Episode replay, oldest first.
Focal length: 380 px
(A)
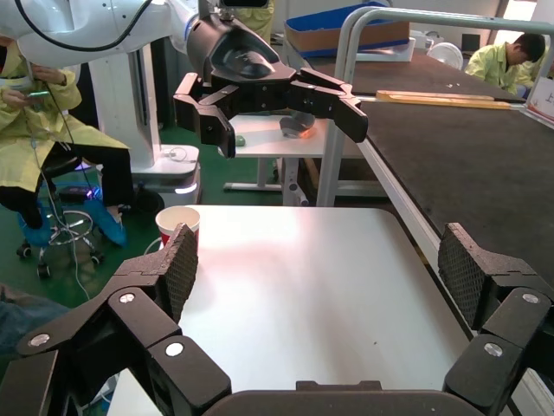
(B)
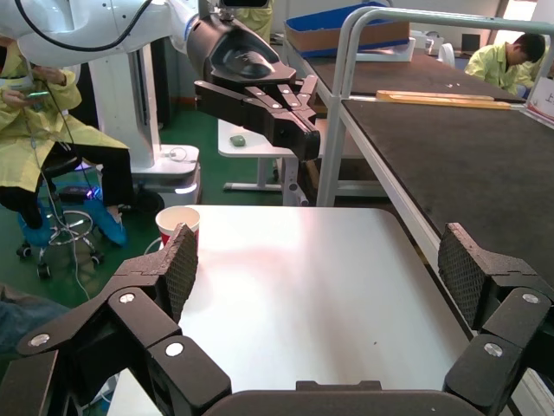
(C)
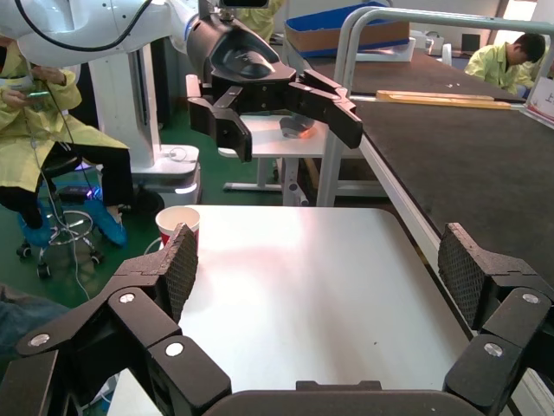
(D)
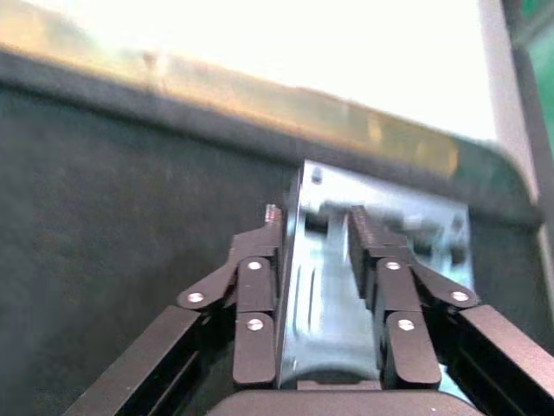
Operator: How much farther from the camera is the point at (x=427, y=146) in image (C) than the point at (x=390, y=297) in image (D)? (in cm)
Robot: 79 centimetres
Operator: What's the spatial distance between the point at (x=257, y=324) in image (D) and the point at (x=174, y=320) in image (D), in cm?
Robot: 2 centimetres
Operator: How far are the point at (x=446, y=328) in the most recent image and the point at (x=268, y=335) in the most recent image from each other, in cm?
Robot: 4 centimetres
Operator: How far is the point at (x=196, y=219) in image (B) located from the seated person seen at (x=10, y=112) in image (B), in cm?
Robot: 125 centimetres
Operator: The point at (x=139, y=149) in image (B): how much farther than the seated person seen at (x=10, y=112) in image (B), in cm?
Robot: 75 centimetres
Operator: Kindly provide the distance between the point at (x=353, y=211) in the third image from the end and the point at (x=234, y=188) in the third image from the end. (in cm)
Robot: 186 centimetres
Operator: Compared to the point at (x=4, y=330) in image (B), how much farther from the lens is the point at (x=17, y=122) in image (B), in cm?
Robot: 46 centimetres
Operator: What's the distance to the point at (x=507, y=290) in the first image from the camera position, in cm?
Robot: 10 centimetres
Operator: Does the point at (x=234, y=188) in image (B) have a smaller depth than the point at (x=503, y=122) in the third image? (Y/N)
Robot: N
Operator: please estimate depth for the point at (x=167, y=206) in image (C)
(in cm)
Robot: 245 centimetres
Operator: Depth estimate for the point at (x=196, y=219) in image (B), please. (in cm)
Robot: 79 centimetres
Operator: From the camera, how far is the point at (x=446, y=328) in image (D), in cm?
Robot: 9 centimetres
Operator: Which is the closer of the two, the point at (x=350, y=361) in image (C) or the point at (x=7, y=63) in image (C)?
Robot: the point at (x=350, y=361) in image (C)
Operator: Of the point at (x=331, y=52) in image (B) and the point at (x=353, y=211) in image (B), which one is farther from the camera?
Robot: the point at (x=331, y=52) in image (B)
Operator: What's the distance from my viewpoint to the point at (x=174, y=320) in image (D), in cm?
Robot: 9 centimetres
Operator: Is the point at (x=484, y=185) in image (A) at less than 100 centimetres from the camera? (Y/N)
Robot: Y
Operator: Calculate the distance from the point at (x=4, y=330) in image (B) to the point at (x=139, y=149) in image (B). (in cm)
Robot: 134 centimetres
